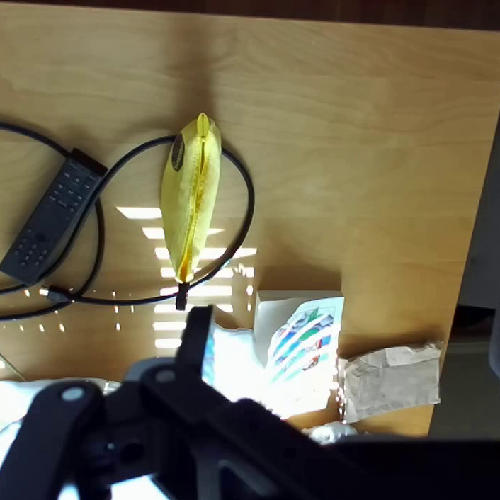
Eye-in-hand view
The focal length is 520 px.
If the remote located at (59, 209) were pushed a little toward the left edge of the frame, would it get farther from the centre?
yes
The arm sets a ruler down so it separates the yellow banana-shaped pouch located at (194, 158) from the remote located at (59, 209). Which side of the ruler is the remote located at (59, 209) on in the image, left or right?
left
